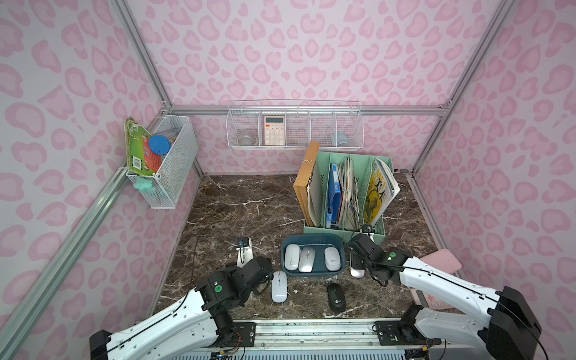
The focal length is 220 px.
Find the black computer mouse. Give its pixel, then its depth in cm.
(336, 299), 79.7 cm
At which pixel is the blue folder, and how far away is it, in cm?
(334, 197), 86.9 cm
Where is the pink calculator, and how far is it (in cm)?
(274, 130), 95.9 cm
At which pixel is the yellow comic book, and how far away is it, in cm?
(383, 187), 85.4 cm
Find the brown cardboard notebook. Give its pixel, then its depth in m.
(300, 188), 0.743 m
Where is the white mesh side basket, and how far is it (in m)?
(163, 189), 0.737 m
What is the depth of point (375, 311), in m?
0.795
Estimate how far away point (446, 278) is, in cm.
49.5
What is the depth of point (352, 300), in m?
0.821
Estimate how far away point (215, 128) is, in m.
1.057
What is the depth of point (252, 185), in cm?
118.3
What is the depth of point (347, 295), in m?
0.831
